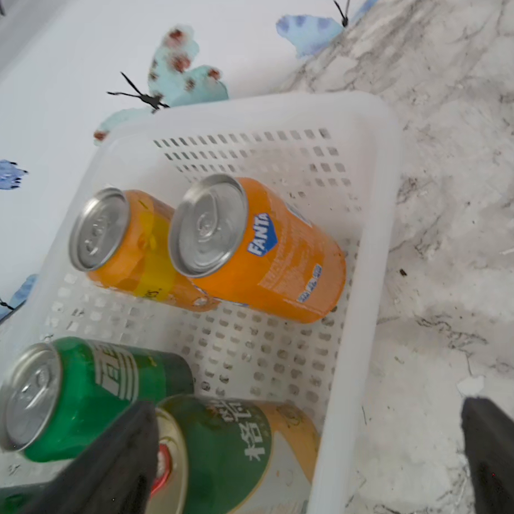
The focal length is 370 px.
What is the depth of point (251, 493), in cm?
17.1
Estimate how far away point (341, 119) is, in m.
0.209
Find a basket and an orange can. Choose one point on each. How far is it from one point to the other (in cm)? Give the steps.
Basket: at (314, 145), depth ≈ 23.7 cm
Orange can: at (251, 251), depth ≈ 18.7 cm
Offset in the image plane ≈ 6.7 cm
Depth offset = 23.7 - 18.7 = 5.0 cm
Straight-line distance = √(offset in the image plane² + depth offset²) = √(6.7² + 5.0²) = 8.4 cm
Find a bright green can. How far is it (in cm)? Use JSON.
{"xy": [73, 382], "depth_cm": 21.5}
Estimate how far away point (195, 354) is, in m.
0.321
